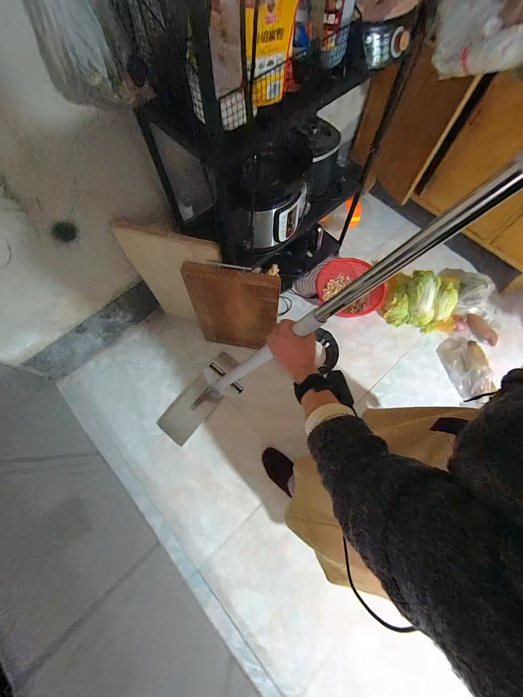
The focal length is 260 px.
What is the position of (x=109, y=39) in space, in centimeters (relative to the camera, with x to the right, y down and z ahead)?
(-27.8, -56.5, 46.8)

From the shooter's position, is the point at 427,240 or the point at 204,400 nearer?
the point at 427,240

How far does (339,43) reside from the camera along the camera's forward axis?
553 mm

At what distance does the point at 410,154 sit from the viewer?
112.1 cm

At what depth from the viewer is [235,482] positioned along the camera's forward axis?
105.3cm

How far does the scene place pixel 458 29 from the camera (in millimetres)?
848

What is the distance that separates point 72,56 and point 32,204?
38.9cm

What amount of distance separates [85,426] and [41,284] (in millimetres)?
632

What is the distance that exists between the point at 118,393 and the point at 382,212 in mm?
1677

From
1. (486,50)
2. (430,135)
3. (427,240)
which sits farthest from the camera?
(430,135)

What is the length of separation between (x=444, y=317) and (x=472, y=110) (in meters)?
0.811

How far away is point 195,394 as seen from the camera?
1167mm

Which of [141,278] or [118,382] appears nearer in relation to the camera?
[141,278]

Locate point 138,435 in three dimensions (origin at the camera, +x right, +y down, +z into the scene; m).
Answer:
(-0.545, 0.386, 1.129)

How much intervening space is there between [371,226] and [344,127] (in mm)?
521

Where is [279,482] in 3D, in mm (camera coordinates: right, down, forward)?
(72, 542, 1030)

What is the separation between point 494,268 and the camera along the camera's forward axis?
4.164ft

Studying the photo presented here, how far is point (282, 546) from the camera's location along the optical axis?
997 mm

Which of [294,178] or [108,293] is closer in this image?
[294,178]

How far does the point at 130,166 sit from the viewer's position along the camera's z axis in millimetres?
781

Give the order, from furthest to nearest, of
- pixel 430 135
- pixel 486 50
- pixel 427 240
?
pixel 430 135
pixel 486 50
pixel 427 240

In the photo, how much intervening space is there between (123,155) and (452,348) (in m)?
1.522

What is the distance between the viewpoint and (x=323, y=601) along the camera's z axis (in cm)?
95.8
